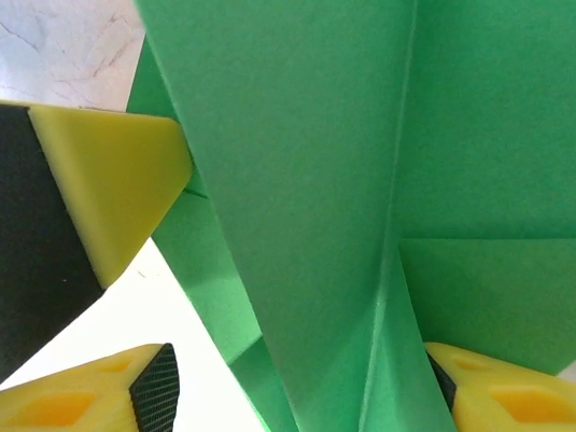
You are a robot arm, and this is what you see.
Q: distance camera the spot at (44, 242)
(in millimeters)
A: 72
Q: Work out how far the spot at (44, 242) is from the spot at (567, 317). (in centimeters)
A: 9.9
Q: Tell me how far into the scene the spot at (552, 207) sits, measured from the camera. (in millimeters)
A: 80
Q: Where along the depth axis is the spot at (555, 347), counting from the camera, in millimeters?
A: 86
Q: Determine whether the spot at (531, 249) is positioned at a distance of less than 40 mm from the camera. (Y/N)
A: N
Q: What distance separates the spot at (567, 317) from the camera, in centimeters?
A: 8.4
